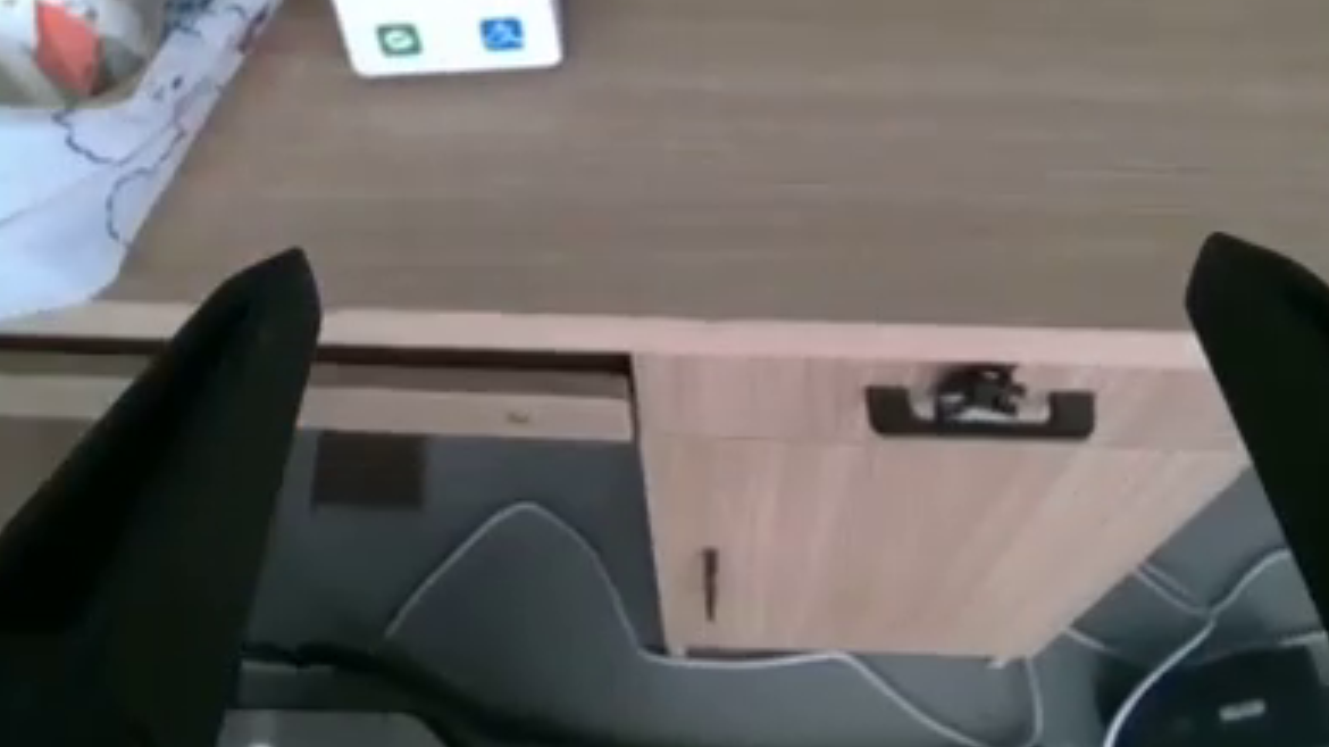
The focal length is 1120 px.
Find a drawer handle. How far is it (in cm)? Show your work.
Position in the image: (986, 407)
Endpoints: (867, 402), (1092, 402)
Span in pixels = 1092 - 867 = 225 px
Physical span ≈ 10.0 cm
Depth = focal length * physical span / span in pixels = 1120 * 10.0 / 225 = 49.8 cm
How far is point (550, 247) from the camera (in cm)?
47.6
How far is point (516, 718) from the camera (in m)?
1.088
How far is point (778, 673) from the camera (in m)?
1.096
